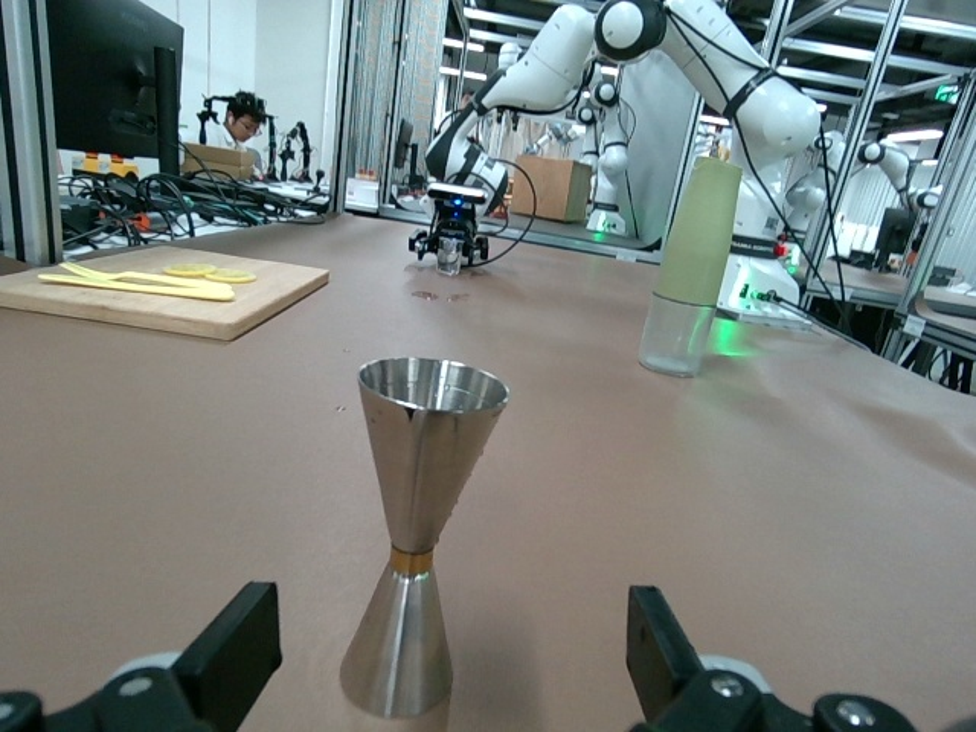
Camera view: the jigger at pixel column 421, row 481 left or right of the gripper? Left.
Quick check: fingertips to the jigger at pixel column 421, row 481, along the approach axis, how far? ~0.8 inches.
